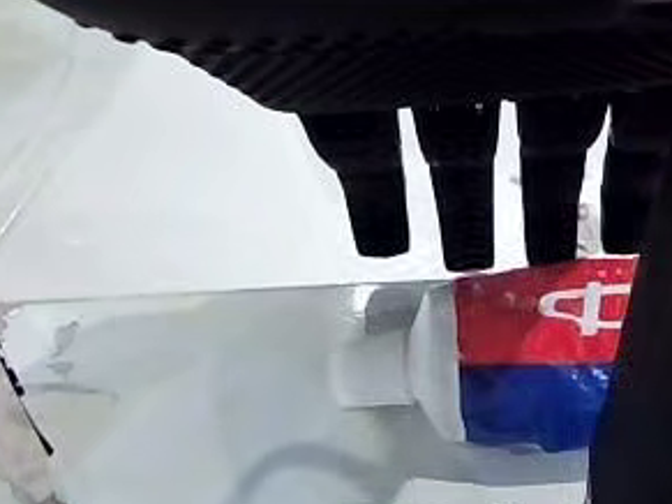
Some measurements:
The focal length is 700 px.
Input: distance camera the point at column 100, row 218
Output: The depth is 9.8 inches.
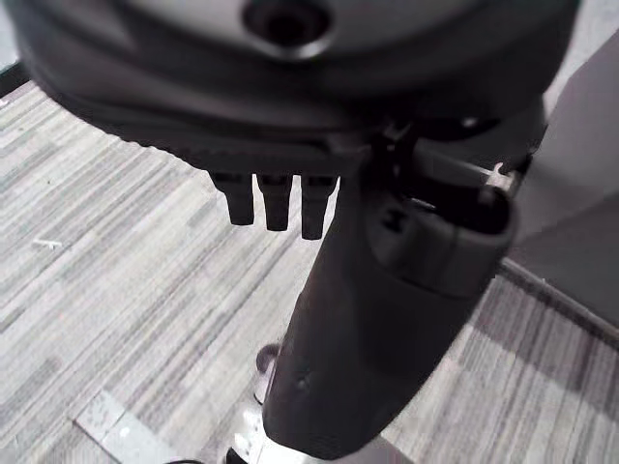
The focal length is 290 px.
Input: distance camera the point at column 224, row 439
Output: The depth is 20.9 inches.
